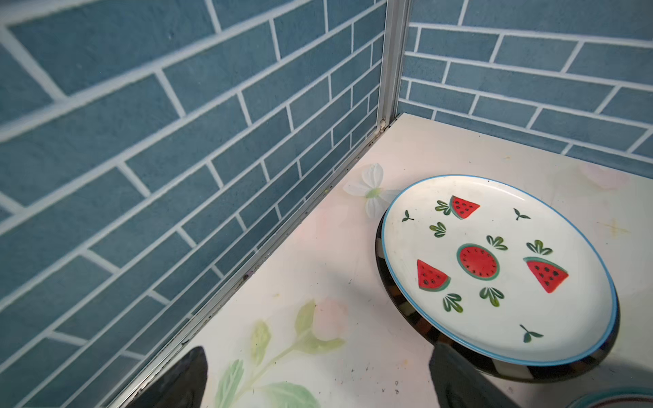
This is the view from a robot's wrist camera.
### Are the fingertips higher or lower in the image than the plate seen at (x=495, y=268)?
lower

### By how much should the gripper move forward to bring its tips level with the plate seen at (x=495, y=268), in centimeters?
13.0

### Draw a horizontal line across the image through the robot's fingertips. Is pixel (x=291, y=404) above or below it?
below

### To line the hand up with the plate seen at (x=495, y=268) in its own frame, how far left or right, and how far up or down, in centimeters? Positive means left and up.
-18.9, -5.9

